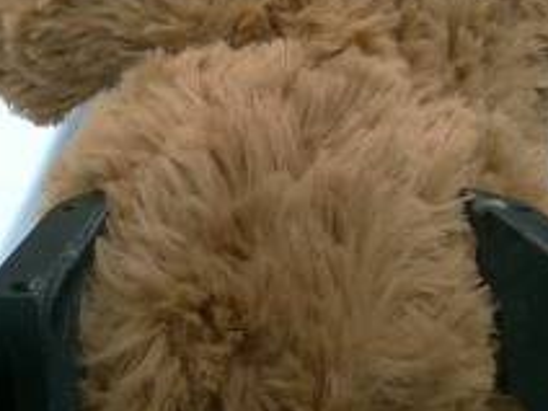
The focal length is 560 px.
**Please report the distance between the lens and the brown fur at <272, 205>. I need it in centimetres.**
The depth is 8.9 centimetres.

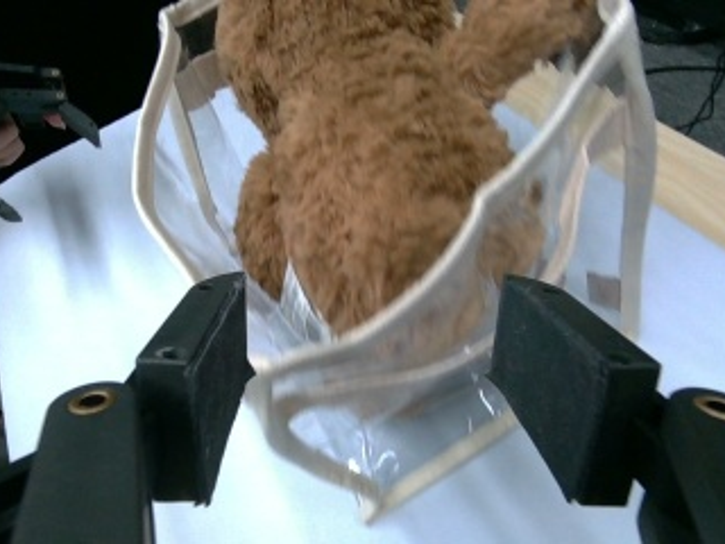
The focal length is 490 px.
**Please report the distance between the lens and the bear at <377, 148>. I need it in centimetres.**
The depth is 19.4 centimetres.

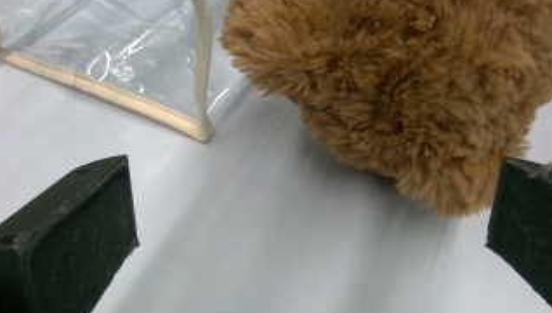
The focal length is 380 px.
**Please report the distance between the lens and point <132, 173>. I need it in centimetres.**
The depth is 22.5 centimetres.

